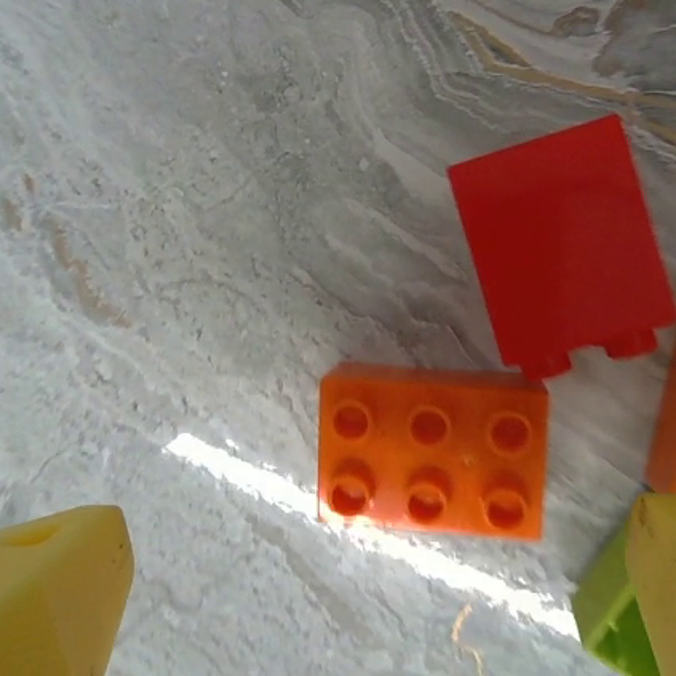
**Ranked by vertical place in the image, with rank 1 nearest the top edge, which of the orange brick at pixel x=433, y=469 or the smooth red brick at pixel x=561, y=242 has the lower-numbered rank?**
The smooth red brick

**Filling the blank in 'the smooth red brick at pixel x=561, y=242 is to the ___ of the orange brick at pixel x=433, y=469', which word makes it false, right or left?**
Left

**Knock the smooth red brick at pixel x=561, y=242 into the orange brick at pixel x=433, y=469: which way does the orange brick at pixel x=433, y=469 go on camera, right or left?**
Left

